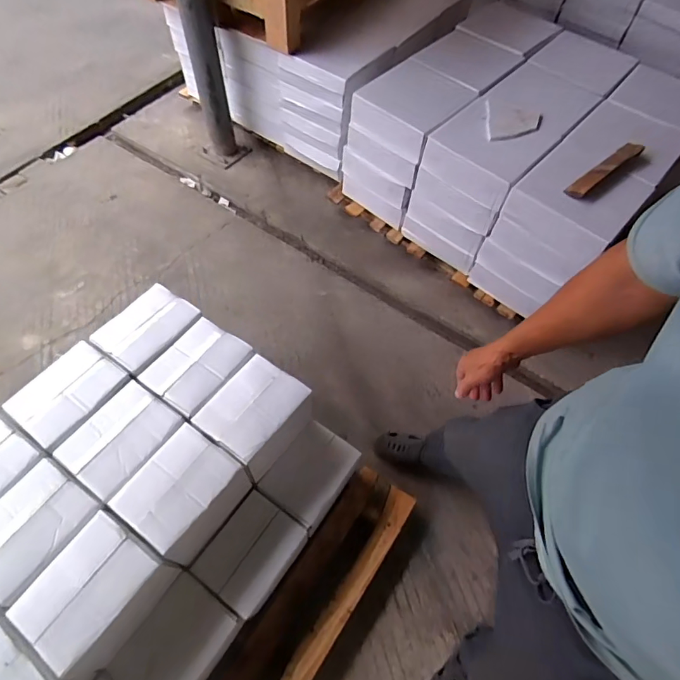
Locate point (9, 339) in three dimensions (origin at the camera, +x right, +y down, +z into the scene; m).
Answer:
(-1.183, -0.001, 1.636)

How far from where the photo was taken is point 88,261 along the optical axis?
1788mm

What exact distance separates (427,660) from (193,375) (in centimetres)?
97.6

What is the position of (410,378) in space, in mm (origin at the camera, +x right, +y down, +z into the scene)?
(256, 139, 1656)

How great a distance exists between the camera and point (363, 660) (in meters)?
1.188

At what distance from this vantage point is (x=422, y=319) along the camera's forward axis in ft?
5.906

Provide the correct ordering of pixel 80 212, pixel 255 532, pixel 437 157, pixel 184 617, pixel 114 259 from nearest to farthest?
pixel 184 617 → pixel 255 532 → pixel 437 157 → pixel 114 259 → pixel 80 212

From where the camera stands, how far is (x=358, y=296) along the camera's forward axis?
5.965 feet

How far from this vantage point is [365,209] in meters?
1.928

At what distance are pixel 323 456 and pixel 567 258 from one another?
37.32 inches

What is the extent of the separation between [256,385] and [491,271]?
102.0 cm

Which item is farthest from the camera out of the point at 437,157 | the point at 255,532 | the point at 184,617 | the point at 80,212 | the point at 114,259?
the point at 80,212

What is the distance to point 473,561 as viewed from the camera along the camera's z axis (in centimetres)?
134.1

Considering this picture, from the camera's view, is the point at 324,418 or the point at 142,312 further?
the point at 324,418

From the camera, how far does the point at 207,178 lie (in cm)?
214.7

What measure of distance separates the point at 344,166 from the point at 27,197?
1.470 metres

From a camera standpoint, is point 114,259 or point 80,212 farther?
point 80,212

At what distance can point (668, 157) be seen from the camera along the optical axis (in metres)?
1.556

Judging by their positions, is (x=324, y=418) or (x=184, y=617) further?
(x=324, y=418)

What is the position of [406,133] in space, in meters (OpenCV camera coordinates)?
(0.227, -0.708, 1.566)

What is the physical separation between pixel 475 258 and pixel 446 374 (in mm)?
442

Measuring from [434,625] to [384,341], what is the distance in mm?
915

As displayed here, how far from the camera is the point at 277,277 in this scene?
1.807m
